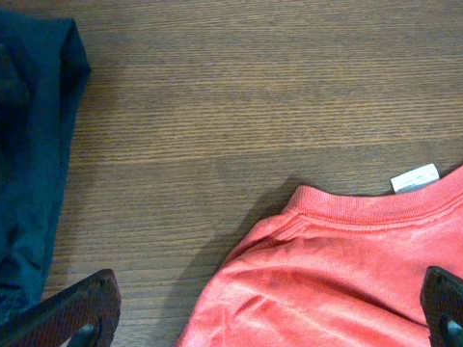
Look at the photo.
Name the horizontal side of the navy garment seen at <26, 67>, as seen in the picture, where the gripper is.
right
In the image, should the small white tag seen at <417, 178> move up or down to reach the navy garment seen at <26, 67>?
up
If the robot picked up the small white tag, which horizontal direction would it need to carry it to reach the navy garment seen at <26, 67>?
left
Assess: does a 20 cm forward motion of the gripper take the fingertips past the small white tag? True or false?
true
